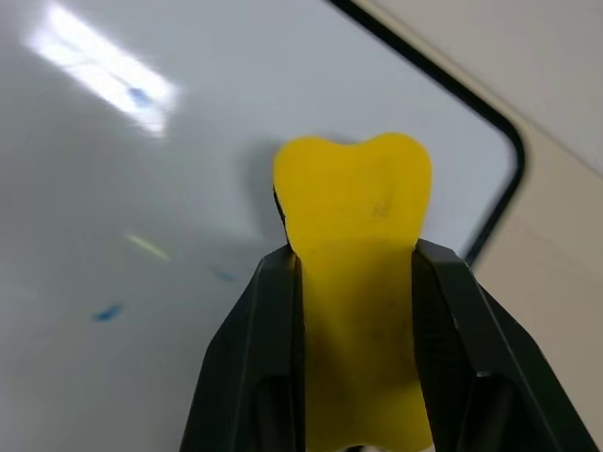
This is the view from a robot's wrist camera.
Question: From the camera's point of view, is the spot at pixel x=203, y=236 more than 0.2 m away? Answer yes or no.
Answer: No.

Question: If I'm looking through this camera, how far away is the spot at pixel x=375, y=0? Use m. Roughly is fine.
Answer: Estimated at 0.11 m.

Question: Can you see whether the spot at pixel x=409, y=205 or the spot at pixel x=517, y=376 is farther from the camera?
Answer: The spot at pixel x=409, y=205.

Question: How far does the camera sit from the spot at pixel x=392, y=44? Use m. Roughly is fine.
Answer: Roughly 0.11 m from the viewpoint.

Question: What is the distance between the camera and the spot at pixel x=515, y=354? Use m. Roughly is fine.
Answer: The spot at pixel x=515, y=354 sits about 0.06 m away.

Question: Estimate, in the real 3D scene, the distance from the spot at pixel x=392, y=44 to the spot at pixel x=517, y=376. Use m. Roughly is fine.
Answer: About 0.09 m apart.

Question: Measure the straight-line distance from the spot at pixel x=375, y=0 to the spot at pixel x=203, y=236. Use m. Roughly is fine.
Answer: Looks like 0.08 m.

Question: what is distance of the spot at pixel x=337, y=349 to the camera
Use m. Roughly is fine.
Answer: That's 0.09 m.

